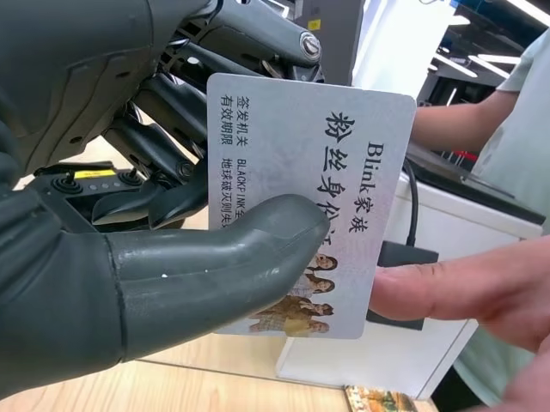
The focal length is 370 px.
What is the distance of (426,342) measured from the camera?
0.436 metres

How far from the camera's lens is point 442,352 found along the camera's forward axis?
44.5cm

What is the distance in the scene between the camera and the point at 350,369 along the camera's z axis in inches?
17.55

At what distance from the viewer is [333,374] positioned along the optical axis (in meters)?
0.447

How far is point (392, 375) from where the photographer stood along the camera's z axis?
1.495ft

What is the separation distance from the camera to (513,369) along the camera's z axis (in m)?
0.480

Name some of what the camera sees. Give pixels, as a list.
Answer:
- white printed card [333, 171]

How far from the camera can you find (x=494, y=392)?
1.627 ft
